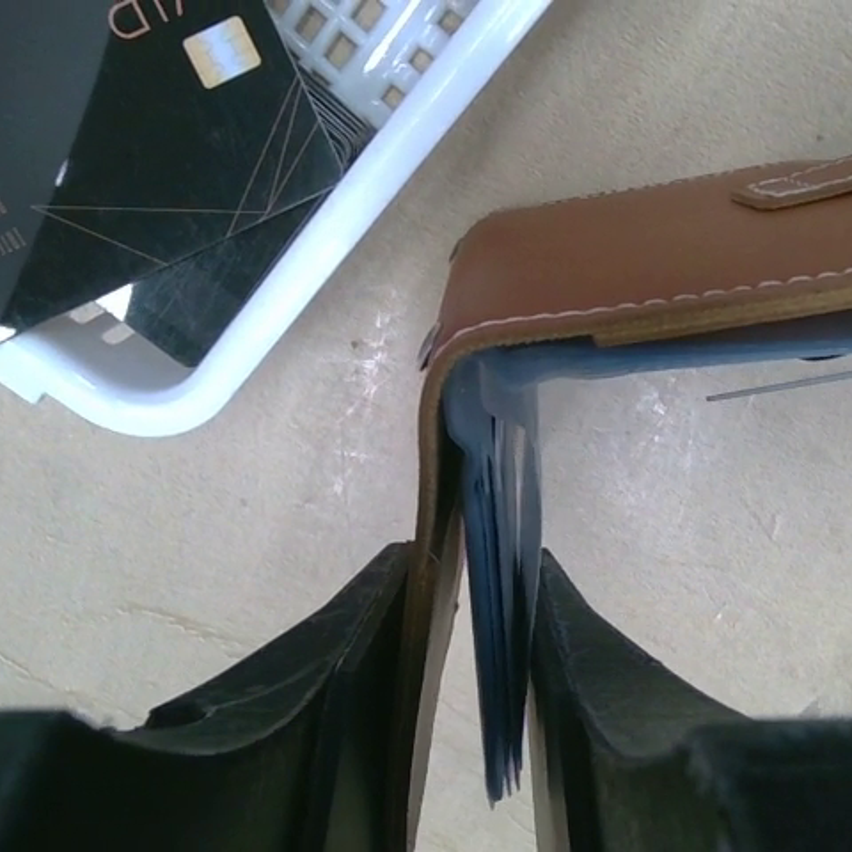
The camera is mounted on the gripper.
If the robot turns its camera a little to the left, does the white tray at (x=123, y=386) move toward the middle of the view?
yes
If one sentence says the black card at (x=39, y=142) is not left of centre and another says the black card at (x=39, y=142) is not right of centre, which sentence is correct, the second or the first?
the second
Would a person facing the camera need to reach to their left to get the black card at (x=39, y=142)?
no
